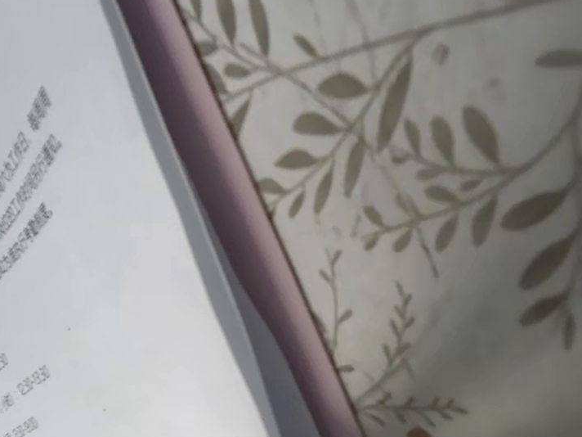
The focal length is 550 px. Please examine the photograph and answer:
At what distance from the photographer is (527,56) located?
6.6cm

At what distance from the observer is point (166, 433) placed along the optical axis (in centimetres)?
11.9

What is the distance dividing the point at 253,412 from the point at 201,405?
13 millimetres

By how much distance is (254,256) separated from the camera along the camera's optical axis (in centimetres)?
10.1

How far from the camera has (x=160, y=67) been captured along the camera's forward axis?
109 millimetres

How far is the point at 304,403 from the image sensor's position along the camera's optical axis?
99 mm

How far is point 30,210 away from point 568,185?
11.8cm

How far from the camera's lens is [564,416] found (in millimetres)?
67

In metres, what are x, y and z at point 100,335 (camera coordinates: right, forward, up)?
(-0.041, 0.128, -0.025)

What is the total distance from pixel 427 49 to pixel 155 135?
54 millimetres

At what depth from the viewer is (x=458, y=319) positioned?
0.076 meters

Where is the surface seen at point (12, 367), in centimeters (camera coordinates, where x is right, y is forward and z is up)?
(-7.6, 16.4, -4.0)

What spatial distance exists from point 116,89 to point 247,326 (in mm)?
47

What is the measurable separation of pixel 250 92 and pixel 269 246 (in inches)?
0.94

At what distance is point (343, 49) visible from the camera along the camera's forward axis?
8.3cm

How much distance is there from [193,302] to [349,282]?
0.111ft

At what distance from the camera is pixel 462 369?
7.7cm

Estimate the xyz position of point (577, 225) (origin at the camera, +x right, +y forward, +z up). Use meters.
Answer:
(0.035, 0.063, -0.001)

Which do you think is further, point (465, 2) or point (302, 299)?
point (302, 299)
